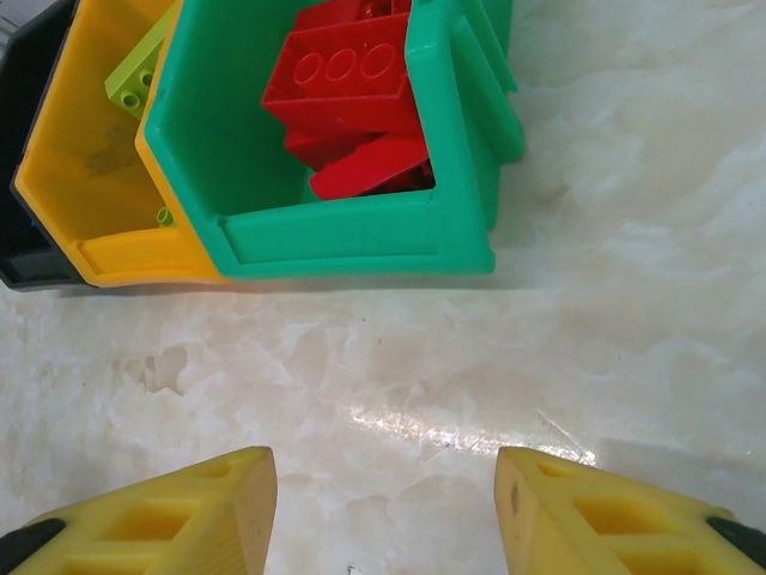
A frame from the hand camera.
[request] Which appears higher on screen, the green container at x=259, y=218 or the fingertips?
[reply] In the frame, the green container at x=259, y=218 appears higher than the fingertips.
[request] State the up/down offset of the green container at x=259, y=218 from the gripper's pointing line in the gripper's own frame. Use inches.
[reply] A correction of 0.8 inches up.
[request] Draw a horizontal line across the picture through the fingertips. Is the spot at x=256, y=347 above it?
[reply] Yes.
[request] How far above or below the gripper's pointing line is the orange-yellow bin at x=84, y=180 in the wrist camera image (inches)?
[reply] Around 0.6 inches up, I think.
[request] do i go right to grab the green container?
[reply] no
